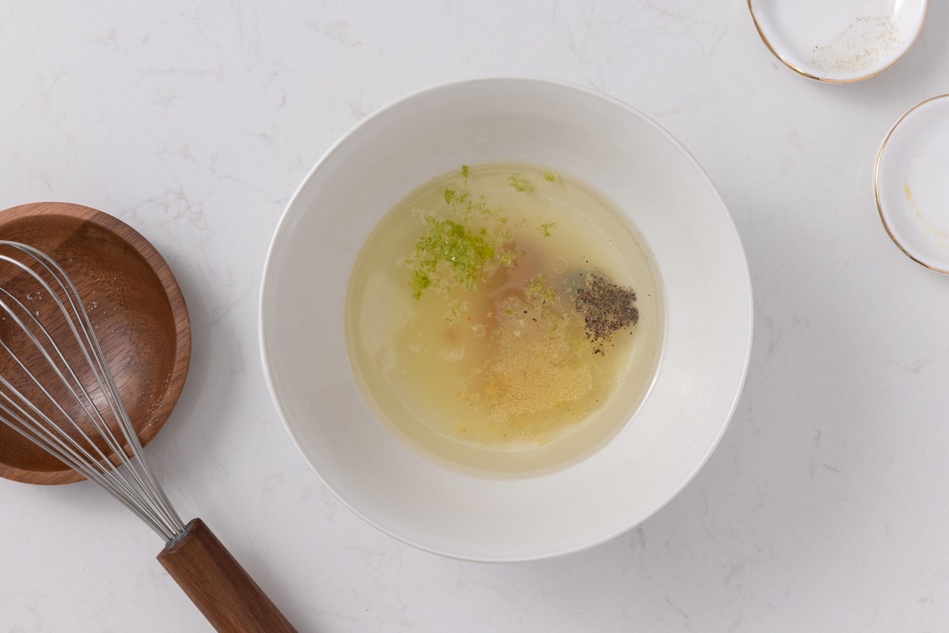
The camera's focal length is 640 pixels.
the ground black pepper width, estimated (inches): 1.1
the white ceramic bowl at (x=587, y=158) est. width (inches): 8.7
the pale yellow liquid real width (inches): 6.3
